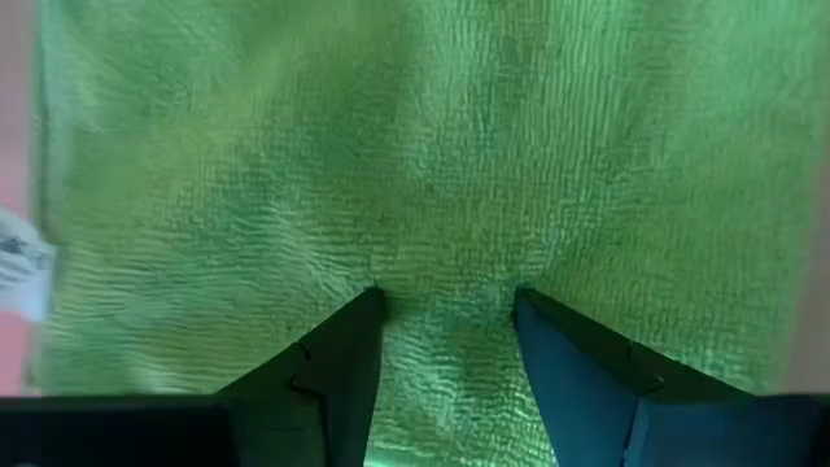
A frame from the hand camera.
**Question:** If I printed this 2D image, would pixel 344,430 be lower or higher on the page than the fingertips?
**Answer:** lower

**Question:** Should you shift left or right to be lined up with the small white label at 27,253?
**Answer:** left

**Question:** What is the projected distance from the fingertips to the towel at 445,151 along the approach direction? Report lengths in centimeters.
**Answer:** 1.2 cm

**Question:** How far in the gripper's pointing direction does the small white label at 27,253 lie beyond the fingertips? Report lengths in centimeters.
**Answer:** 1.9 cm

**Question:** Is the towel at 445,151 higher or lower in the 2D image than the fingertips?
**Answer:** higher

